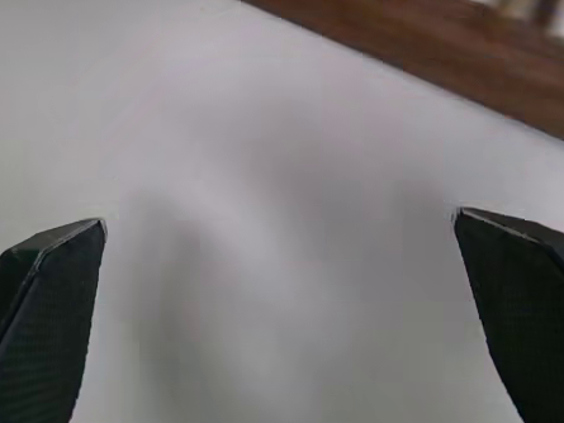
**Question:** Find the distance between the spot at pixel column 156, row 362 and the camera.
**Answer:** 12.7 centimeters

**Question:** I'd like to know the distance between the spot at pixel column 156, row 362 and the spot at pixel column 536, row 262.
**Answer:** 9.1 centimeters

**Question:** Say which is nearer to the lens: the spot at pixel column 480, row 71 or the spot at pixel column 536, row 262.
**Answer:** the spot at pixel column 536, row 262

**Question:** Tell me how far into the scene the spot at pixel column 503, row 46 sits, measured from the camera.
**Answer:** 16.9 centimeters

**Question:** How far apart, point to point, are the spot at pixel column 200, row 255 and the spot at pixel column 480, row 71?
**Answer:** 11.2 centimeters

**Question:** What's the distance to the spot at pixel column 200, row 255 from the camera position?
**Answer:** 14.4 centimeters

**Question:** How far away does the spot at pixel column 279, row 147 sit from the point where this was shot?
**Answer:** 16.3 centimeters

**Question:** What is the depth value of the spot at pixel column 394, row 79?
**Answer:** 18.0 centimeters

